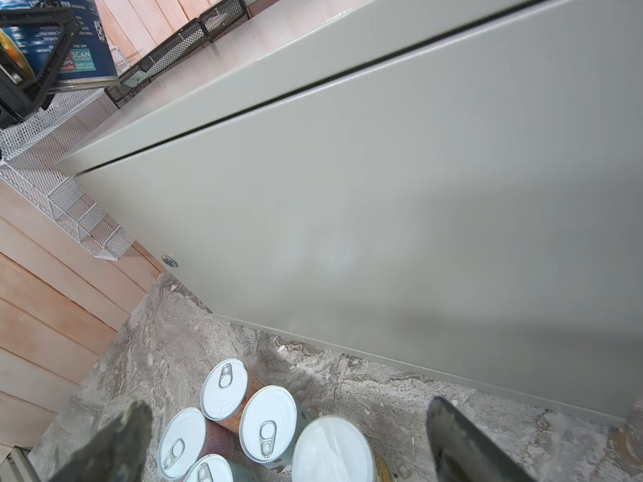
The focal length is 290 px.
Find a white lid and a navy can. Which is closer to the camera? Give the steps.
White lid: at (333, 474), depth ≈ 24.9 cm
Navy can: at (88, 71), depth ≈ 27.7 cm
Depths: 24.9 < 27.7
Closer to the camera: white lid
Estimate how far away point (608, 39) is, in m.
0.094
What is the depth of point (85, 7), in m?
0.267
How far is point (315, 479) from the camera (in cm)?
25.4
